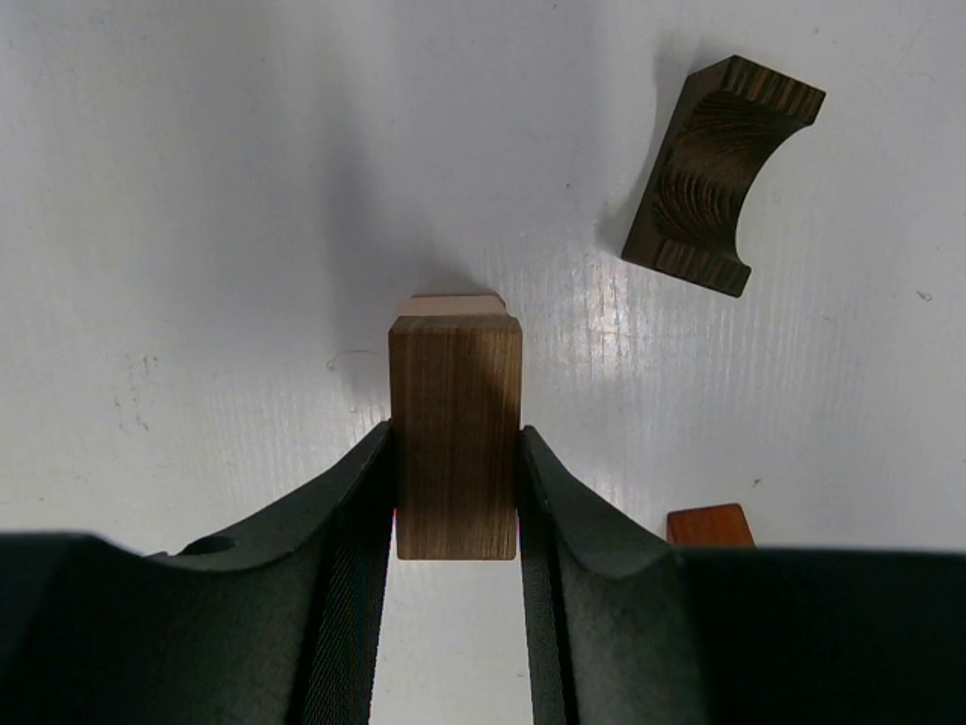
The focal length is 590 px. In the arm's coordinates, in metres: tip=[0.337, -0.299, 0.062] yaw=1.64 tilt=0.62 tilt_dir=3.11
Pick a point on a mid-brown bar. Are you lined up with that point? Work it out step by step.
Mid-brown bar: pixel (455, 401)
Going straight down, the gripper lands at: (457, 436)
Gap right in the picture ≈ -0.001 m
Gap up in the picture ≈ 0.013 m
Picture right, in the arm's axes = (cos(yaw), sin(yaw)) = (cos(1.64), sin(1.64)) = (-0.069, 0.998)
Picture up, in the arm's axes = (-sin(yaw), cos(yaw)) = (-0.998, -0.069)
Move = gap right · picture right + gap up · picture up = -0.001 · (-0.069, 0.998) + 0.013 · (-0.998, -0.069) = (-0.013, -0.002) m
New position = tip + move = (0.337, -0.299) + (-0.013, -0.002) = (0.324, -0.301) m
Distance to move = √((-0.013)² + (-0.002)²) = 0.013 m
Lined up (within 0.02 m)? 0.013 < 0.02, so yes
